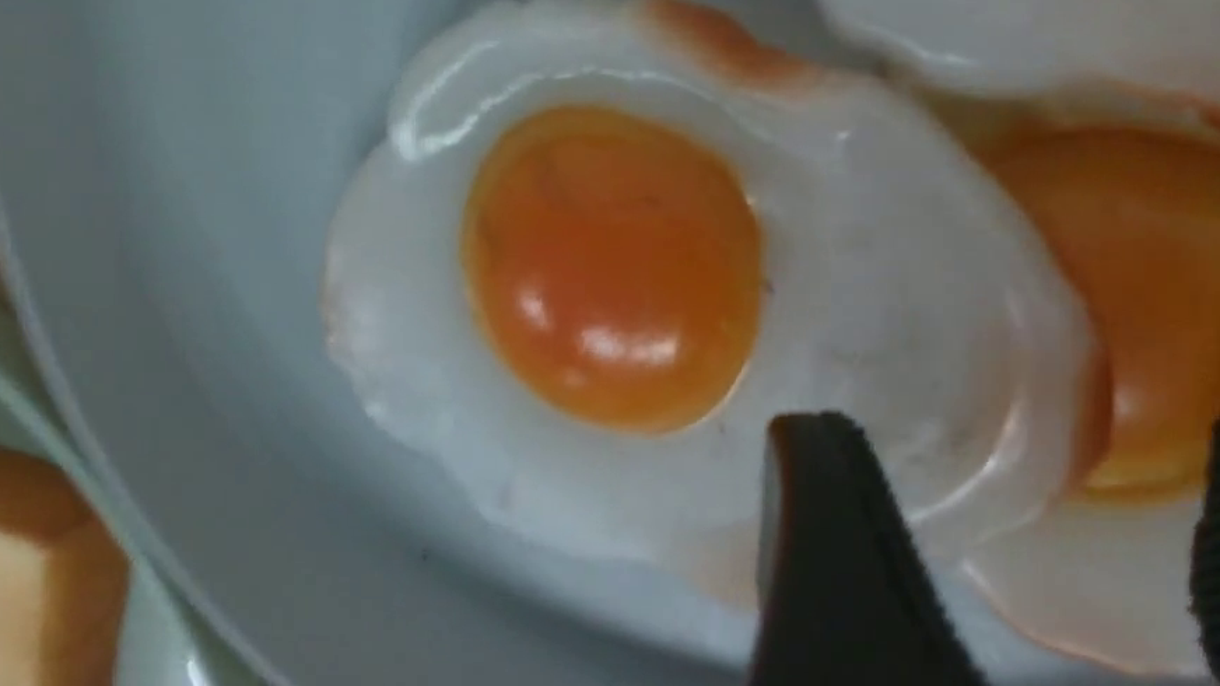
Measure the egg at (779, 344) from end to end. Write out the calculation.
Actual span ~ 8.3 cm
Endpoints: (362, 165), (1077, 472)
Apparent span = sqrt((1077 - 362)**2 + (472 - 165)**2) = 778 px
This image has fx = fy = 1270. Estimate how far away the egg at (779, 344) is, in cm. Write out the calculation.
Distance from the camera = focal length * actual span / apparent span = 1270 * 8.3 / 778 = 13.5 cm
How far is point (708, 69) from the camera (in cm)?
13.1
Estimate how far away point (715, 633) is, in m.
0.156
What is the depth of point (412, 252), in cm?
14.8
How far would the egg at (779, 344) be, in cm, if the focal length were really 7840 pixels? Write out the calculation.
Distance from the camera = focal length * actual span / apparent span = 7840 * 8.3 / 778 = 83.6 cm
